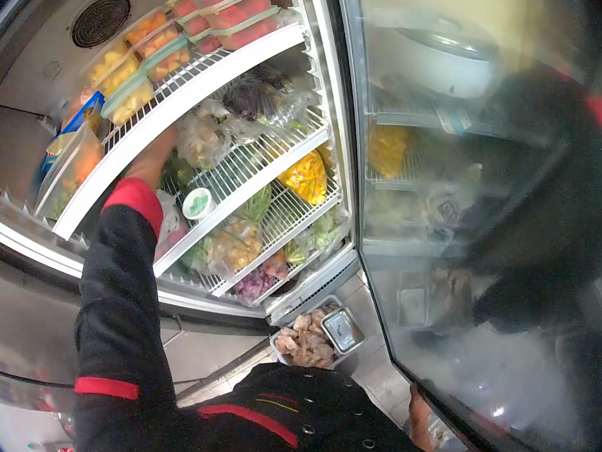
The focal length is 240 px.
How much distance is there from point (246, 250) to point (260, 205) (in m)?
0.154

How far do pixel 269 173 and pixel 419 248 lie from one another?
1.067 m

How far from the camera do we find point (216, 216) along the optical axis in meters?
0.486

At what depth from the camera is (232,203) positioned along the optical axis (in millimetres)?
500

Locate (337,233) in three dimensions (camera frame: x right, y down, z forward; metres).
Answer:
(0.148, 0.032, 0.980)

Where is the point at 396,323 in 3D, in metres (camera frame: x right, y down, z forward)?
(0.575, 0.584, 1.288)

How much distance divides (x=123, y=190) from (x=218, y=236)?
1.532ft

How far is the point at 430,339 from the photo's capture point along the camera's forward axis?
3.965 ft

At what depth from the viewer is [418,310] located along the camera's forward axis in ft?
4.227

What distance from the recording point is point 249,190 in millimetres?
510

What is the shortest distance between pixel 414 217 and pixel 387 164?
56.0cm

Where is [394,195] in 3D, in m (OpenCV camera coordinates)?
(0.409, -0.137, 1.001)

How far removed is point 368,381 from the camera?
3.965 ft

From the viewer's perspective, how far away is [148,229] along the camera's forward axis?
302 millimetres

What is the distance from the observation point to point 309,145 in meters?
0.515

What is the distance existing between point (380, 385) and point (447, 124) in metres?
1.509

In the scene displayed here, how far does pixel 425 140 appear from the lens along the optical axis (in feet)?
3.140
